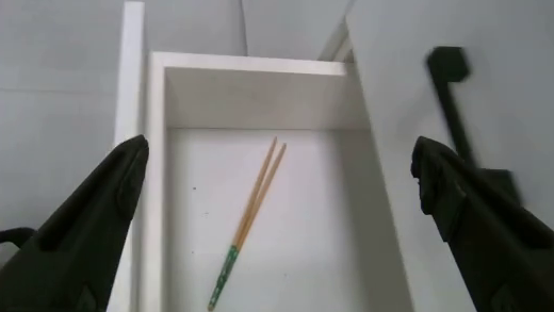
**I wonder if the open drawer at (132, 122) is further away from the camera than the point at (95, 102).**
No

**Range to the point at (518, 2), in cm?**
The point at (518, 2) is at a depth of 18.5 cm.

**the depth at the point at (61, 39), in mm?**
The point at (61, 39) has a depth from the camera of 873 mm.

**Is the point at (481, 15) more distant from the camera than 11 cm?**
Yes

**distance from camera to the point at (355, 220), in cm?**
From the viewpoint of this photo, the point at (355, 220) is 46.5 cm away.

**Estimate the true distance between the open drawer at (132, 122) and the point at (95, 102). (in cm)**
The distance separating the open drawer at (132, 122) and the point at (95, 102) is roughly 65.0 cm.

